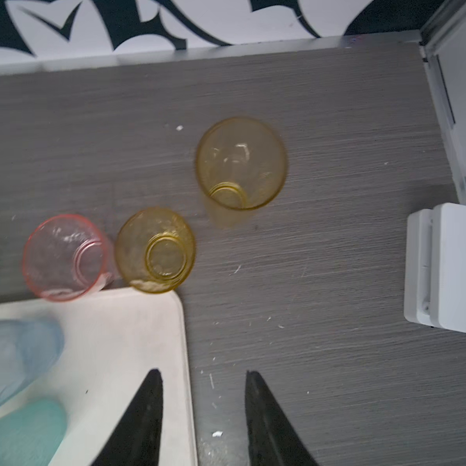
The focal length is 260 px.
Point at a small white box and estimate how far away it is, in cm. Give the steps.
Pixel: (451, 269)
Opposite edges: (450, 329), (453, 203)
Apparent span = sqrt((453 - 450)**2 + (329 - 203)**2) = 126 px
Physical span ~ 14.1 cm
Depth = focal length * physical span / apparent span = 260 * 14.1 / 126 = 29.1 cm
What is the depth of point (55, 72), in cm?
39.4
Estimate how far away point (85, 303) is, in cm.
34.3
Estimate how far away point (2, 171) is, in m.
0.371
